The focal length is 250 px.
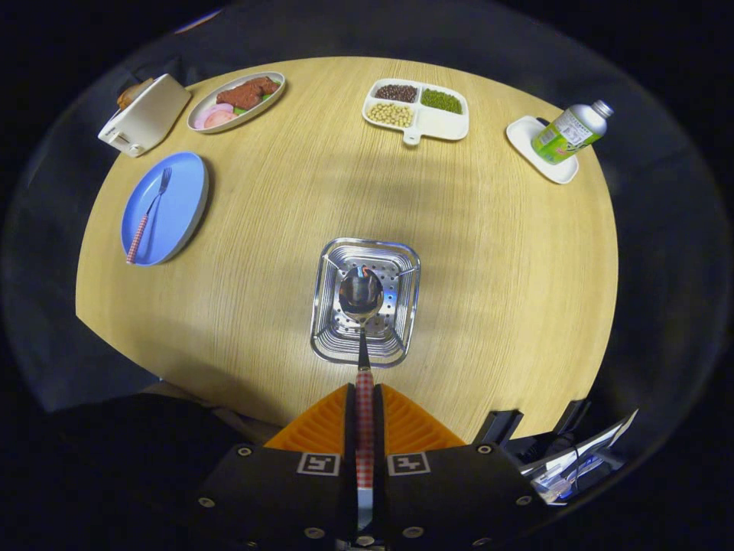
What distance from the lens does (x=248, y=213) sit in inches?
11.37

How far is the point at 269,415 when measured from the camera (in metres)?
0.271

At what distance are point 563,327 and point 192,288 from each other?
52.2 centimetres

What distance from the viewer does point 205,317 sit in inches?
11.10

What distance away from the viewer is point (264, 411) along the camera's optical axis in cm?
27.2

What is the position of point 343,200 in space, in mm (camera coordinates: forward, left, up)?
(286, 28, 102)

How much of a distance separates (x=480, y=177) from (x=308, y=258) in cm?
24.9

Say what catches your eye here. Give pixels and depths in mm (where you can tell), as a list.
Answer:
- fork (144,221)
- spoon (361,294)
- shiny metal cutlery holder (328,336): 273 mm
- blue plate (179,196): 286 mm
- small white dish (527,138): 270 mm
- green-labelled bottle (569,132)

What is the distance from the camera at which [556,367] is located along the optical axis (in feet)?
0.862

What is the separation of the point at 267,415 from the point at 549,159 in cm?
58.6

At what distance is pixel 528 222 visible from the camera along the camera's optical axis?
27.7cm

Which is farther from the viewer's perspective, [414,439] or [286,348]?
[286,348]

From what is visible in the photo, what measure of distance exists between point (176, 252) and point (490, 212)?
41.7 cm

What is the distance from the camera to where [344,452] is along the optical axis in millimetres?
69

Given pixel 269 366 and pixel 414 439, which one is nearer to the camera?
pixel 414 439

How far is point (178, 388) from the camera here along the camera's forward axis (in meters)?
0.276

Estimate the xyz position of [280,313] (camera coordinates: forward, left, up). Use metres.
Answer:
(0.279, 0.102, -0.050)
